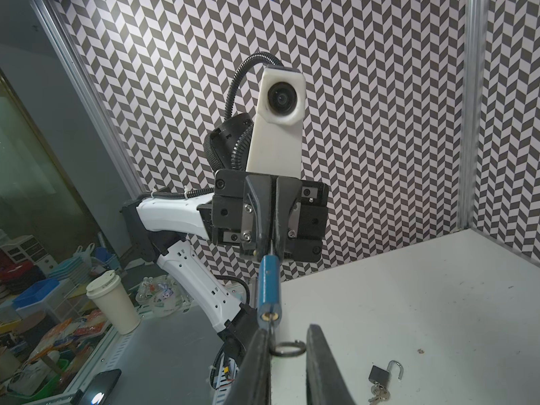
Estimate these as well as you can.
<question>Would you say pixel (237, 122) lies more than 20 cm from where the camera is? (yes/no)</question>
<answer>Yes</answer>
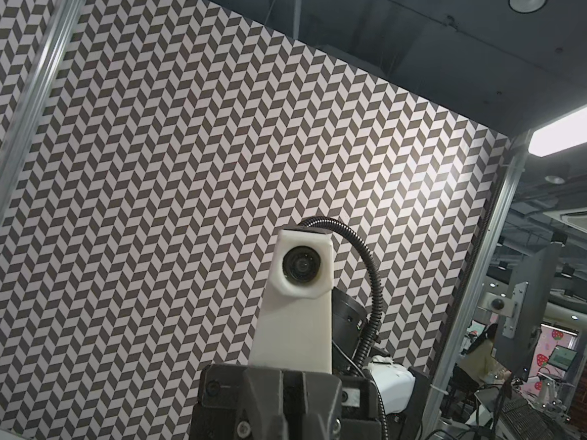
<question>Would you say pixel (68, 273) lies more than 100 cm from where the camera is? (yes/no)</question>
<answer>No</answer>
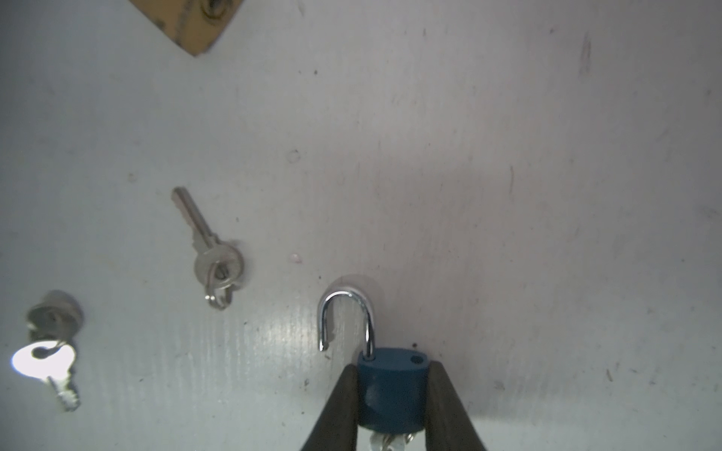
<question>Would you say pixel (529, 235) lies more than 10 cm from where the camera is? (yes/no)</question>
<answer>No</answer>
